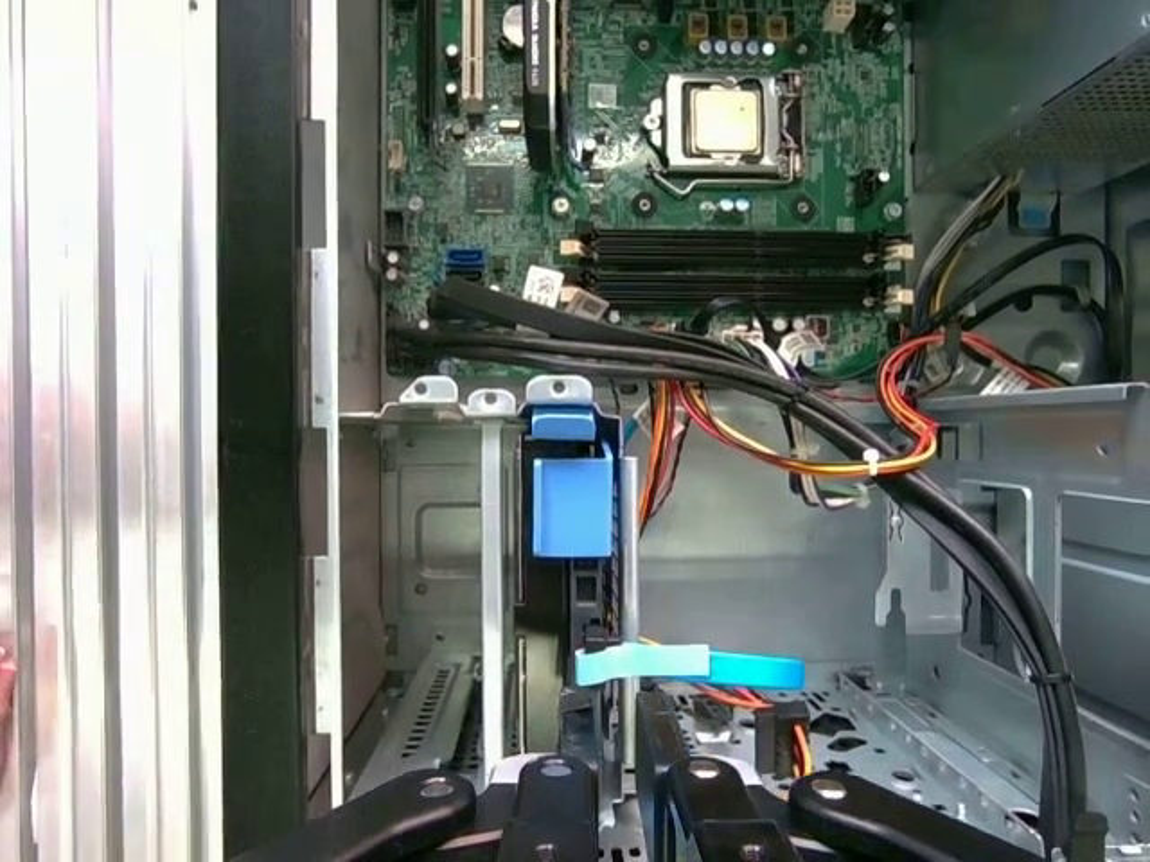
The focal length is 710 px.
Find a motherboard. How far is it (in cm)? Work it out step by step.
Pixel: (617, 160)
Opposite edges: (385, 186), (902, 186)
Span in pixels = 902 − 385 = 517 px
Actual span ≈ 24.3 cm
Depth = focal length × actual span / span in pixels = 710 × 24.3 / 517 = 33.4 cm
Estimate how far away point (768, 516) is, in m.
0.349
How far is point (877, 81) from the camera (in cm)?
33.4
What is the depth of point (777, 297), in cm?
32.4
